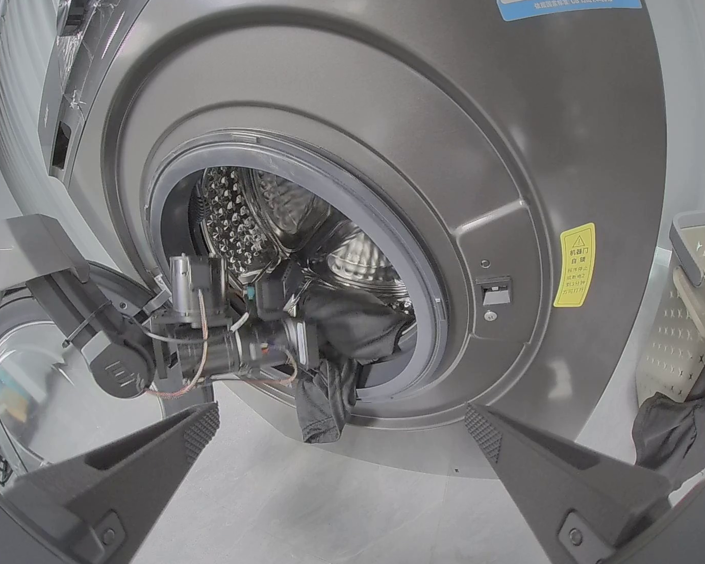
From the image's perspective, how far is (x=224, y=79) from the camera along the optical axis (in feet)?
0.393

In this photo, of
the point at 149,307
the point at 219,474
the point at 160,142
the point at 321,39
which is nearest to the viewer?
the point at 321,39

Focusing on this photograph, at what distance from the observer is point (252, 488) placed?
1.806ft

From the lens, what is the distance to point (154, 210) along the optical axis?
21.7cm

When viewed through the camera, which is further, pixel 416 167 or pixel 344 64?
pixel 416 167

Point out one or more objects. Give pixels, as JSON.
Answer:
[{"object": "open door", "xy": [21, 382]}]

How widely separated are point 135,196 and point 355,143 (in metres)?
0.251

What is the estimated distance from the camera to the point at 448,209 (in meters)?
0.137

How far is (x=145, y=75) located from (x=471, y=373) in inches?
13.88

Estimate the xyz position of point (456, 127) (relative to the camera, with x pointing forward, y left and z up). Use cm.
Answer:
(10.5, -4.8, 7.0)

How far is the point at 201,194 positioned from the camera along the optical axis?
27.3 centimetres

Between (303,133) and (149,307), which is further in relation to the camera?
(149,307)

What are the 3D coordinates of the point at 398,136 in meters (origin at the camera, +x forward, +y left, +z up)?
(0.119, -0.023, 0.071)

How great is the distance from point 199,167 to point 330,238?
41.8 cm

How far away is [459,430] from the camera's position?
29.2 centimetres

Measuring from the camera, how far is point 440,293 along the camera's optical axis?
17.1cm

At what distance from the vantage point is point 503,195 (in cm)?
11.8

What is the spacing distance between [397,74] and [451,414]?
31.1cm
